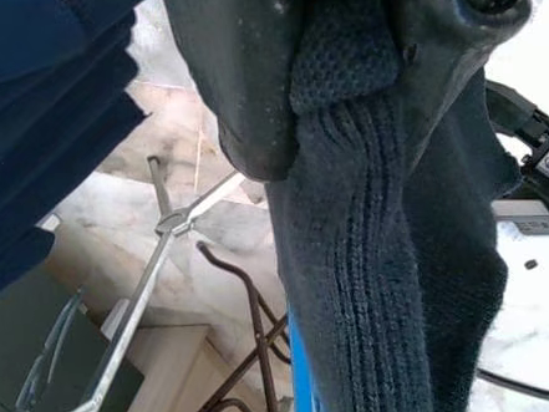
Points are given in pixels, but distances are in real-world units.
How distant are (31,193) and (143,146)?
487 millimetres

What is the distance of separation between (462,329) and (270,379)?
101.0cm

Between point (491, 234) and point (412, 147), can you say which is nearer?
point (412, 147)

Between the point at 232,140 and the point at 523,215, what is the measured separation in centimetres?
23.0

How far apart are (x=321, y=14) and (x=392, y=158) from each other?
0.020 meters

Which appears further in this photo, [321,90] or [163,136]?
[163,136]

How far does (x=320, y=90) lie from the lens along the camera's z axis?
0.062 meters

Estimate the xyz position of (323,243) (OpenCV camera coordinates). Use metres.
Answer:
(0.007, 0.005, 0.069)

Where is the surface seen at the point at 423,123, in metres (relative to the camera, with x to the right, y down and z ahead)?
(0.020, -0.011, 0.068)

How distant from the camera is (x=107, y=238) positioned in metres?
1.515

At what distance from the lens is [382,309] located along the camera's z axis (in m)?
0.067

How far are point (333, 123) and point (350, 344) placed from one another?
0.100ft

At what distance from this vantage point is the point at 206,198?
1011 mm

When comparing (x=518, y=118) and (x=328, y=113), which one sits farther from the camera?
(x=518, y=118)

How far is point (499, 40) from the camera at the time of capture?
62 millimetres

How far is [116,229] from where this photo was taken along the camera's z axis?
58.06 inches

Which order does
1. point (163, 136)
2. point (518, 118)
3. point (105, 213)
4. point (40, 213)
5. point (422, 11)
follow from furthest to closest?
point (105, 213), point (163, 136), point (40, 213), point (518, 118), point (422, 11)

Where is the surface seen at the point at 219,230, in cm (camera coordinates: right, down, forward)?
(-14.6, 6.6, 134.8)

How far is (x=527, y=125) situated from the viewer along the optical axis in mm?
287

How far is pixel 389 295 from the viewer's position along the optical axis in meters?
0.067

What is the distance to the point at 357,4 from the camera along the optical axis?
0.062m

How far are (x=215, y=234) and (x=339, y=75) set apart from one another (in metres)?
1.313

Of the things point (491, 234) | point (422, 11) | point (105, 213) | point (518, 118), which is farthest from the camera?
point (105, 213)
